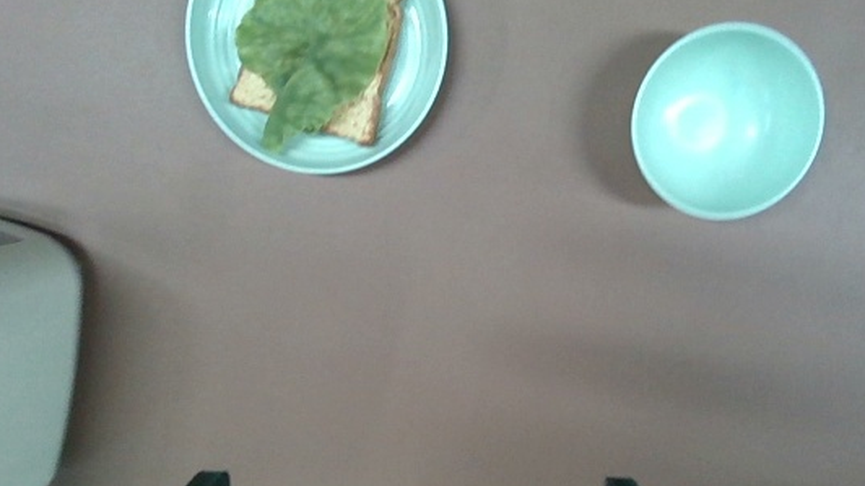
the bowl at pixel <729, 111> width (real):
5.2 in
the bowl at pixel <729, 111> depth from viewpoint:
19.0 in
